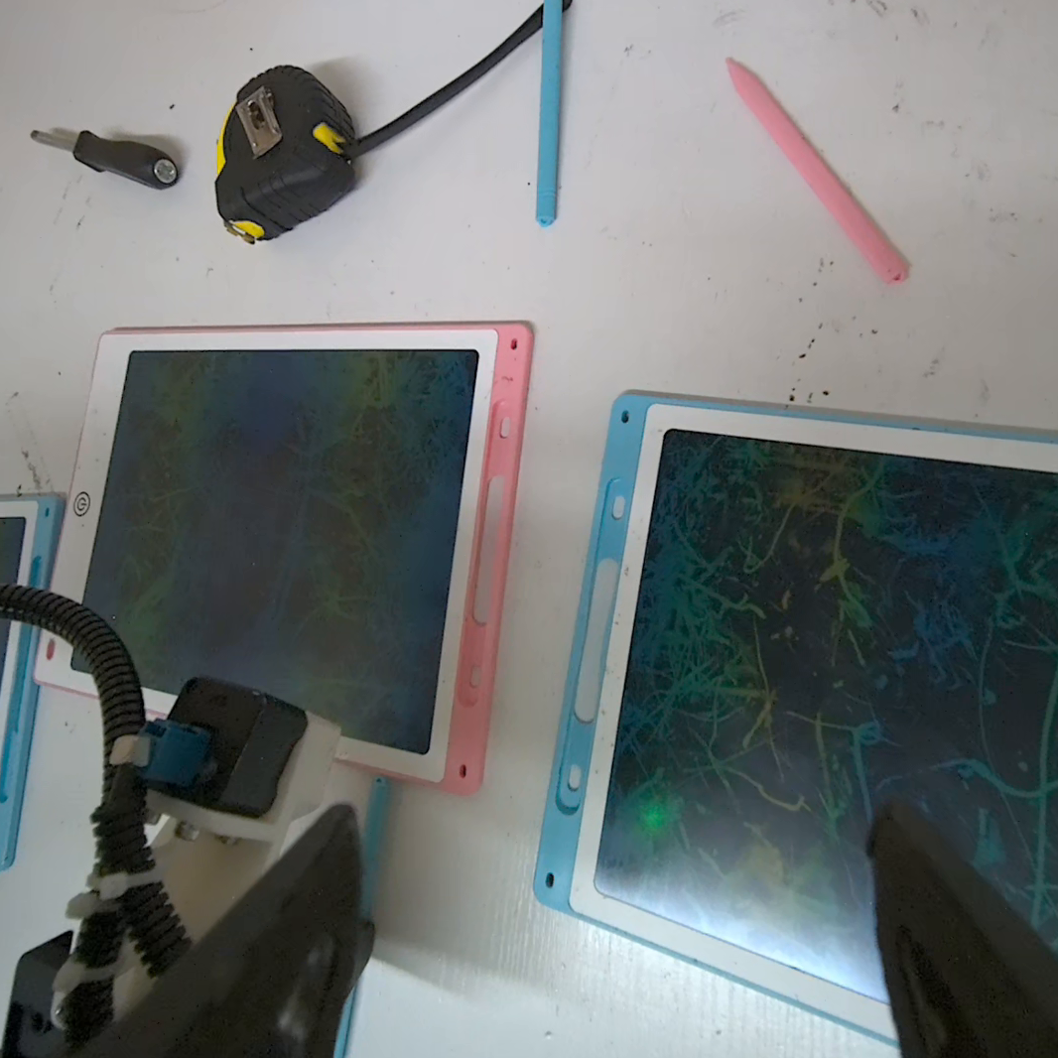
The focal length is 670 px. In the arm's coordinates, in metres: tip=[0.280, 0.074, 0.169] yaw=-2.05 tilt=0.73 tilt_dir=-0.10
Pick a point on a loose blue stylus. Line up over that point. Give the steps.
Loose blue stylus: at (546, 98)
Spot straight below the gripper: (742, 714)
Offset right in the image ~ -0.079 m
Offset up in the image ~ 0.248 m
Image right, in the arm's axes = (cos(yaw), sin(yaw)) = (cos(-2.05), sin(-2.05)) = (-0.461, -0.887)
Image up, in the arm's axes = (-sin(yaw), cos(yaw)) = (0.887, -0.461)
Move = offset right * image right + offset up * image up = -0.079 * (-0.461, -0.887) + 0.248 * (0.887, -0.461) = (0.256, -0.044) m
New position = tip + move = (0.280, 0.074) + (0.256, -0.044) = (0.536, 0.030) m
Distance to move = sqrt(0.256**2 + (-0.044)**2) = 0.260 m
Lined up to begin with (within 0.02 m)? 0.260 >= 0.02, so no
